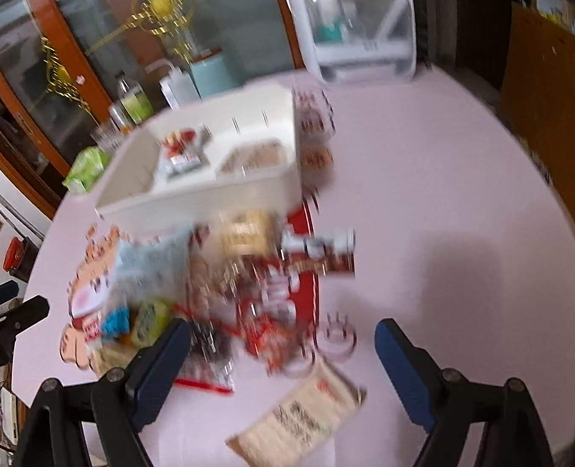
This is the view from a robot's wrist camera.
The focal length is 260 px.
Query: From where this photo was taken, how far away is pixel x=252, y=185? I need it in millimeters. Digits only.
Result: 278
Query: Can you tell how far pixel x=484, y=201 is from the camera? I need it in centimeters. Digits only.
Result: 28.6
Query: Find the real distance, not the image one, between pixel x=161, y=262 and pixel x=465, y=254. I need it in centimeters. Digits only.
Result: 36.9
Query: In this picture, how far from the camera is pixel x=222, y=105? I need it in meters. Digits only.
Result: 0.425
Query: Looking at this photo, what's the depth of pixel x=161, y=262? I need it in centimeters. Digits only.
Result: 29.2
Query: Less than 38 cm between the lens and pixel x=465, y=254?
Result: yes
